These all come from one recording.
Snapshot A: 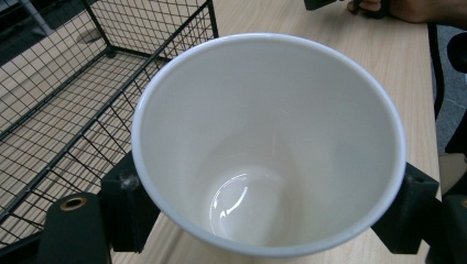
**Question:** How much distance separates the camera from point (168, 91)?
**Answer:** 2.7 in

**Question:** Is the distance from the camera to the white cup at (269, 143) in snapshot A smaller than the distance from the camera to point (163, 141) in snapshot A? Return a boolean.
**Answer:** false

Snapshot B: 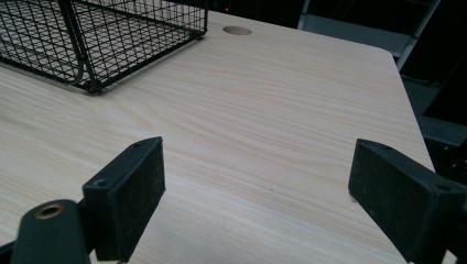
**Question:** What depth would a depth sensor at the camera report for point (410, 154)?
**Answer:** 7.9 in

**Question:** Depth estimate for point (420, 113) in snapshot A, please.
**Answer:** 10.3 in

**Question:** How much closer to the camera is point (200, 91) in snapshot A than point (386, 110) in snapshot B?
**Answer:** 6.8 in

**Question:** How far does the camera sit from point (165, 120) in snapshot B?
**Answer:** 7.9 in

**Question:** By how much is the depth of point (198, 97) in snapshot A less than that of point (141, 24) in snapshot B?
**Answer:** 11.3 in

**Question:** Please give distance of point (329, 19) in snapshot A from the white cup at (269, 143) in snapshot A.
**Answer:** 14.2 in

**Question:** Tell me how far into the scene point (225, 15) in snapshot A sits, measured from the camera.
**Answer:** 16.5 in

